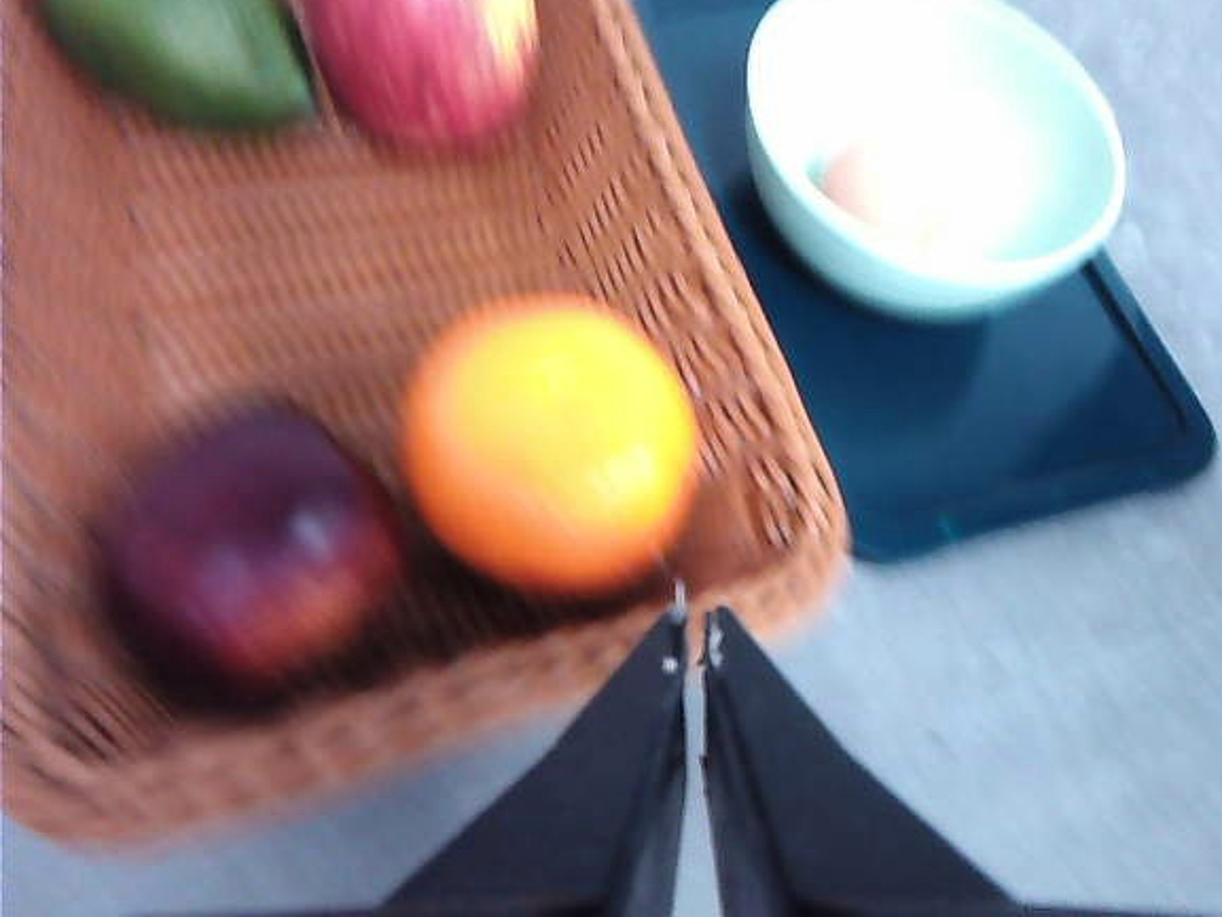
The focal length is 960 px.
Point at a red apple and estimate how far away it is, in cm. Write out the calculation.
Pixel: (420, 7)
Edges: (308, 22), (536, 22)
Size in pixels = 536 - 308 = 228 px
Actual size ≈ 6.9 cm
Depth = focal length × actual size / size in pixels = 960 × 6.9 / 228 = 29.1 cm
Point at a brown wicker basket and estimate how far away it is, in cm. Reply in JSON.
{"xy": [191, 272], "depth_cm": 29.7}
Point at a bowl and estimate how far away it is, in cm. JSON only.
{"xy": [911, 58], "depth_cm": 39.5}
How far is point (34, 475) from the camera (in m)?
0.218
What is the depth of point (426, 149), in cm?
32.7
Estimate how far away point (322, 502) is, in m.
0.216
